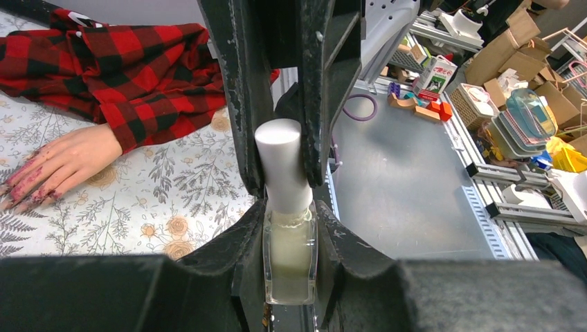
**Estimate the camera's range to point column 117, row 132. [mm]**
Approximately 436 mm.

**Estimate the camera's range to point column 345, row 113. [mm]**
Approximately 713 mm.

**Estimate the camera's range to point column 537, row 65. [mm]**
Approximately 2700 mm.

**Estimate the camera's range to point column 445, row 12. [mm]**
Approximately 1278 mm.

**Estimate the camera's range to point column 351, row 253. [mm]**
Approximately 82 mm.

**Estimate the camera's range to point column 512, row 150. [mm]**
Approximately 2145 mm.

